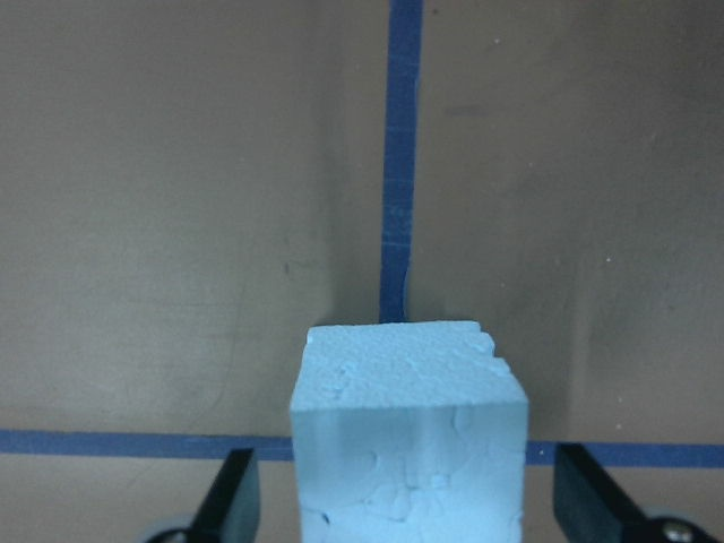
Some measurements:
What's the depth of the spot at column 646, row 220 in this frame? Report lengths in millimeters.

172 mm

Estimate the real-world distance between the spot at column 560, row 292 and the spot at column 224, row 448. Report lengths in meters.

0.131 m

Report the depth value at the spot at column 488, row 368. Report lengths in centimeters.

14.2 cm

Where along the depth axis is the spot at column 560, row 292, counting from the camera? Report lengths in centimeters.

17.8 cm

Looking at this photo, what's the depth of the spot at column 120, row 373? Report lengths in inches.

7.3 in

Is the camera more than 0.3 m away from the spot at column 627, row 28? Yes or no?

No

